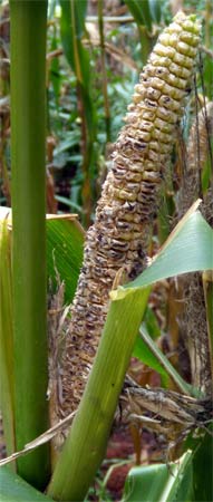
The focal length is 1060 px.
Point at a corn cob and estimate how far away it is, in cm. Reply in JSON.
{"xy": [127, 196], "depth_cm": 50.7}
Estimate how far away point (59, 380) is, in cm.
53.2
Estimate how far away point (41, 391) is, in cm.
51.9
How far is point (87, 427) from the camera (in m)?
0.509
